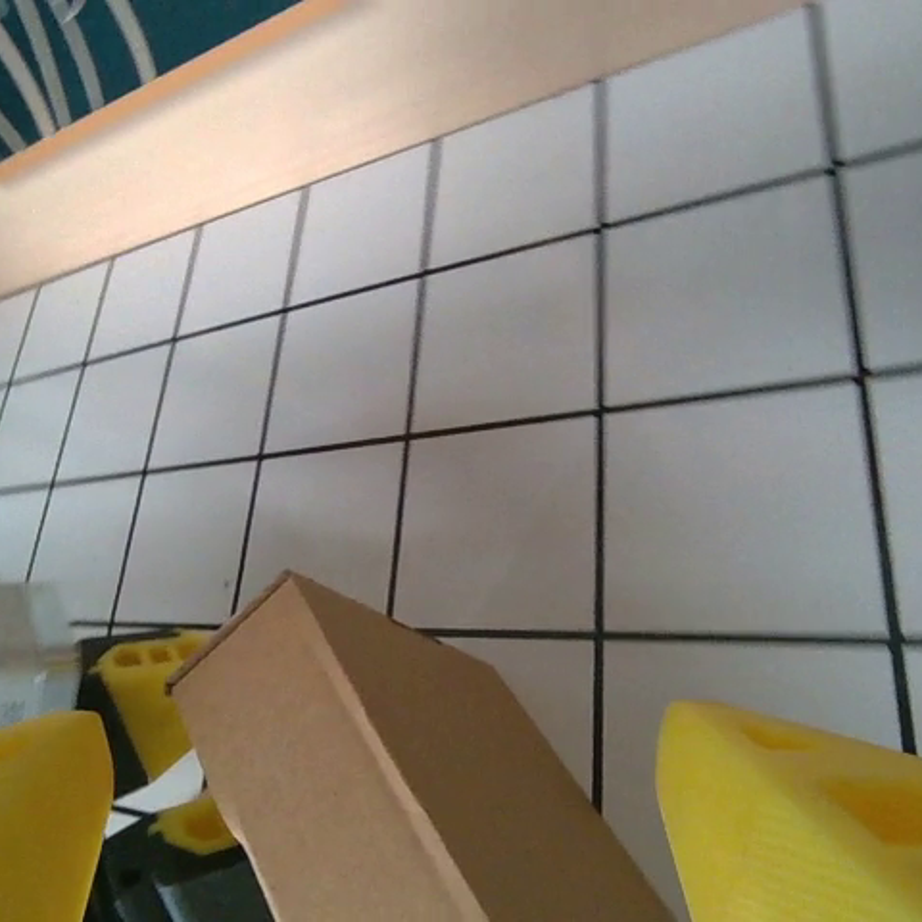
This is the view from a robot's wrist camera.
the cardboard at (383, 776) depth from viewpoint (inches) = 6.8
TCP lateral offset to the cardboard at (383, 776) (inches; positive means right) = 0.1
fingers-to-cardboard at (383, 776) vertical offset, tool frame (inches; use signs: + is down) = 2.7
